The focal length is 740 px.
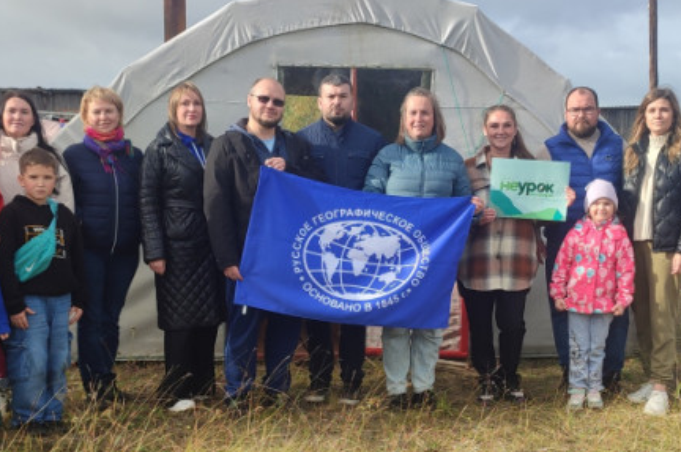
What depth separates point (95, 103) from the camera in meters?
4.41

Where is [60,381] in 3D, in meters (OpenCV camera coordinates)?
(-1.58, 0.88, 4.23)

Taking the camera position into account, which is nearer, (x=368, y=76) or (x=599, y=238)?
(x=599, y=238)

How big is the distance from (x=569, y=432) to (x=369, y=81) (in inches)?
126

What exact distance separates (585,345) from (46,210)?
337 centimetres

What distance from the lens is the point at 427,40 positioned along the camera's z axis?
5.95 metres

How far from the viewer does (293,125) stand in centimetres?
683

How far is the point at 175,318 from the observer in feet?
14.8

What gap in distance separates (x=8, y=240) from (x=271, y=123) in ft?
5.21

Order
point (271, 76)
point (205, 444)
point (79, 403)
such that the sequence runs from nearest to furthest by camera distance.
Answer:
1. point (205, 444)
2. point (79, 403)
3. point (271, 76)

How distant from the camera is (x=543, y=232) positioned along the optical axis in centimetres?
531

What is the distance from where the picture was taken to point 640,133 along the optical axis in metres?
4.84

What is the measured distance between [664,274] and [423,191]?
5.50 feet

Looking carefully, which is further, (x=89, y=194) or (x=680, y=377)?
(x=680, y=377)

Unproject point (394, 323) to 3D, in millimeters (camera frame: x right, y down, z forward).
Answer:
(327, 586, 4472)

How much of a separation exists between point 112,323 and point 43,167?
1.15m

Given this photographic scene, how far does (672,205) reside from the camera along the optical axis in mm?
4598

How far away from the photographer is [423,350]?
184 inches

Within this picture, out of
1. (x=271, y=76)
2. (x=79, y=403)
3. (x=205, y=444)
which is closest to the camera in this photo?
(x=205, y=444)

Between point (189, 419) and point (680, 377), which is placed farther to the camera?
point (680, 377)

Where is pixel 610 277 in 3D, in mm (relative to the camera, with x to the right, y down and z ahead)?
(1690, 324, 4636)

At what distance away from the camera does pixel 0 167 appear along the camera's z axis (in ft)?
14.2

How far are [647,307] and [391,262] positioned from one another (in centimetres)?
184
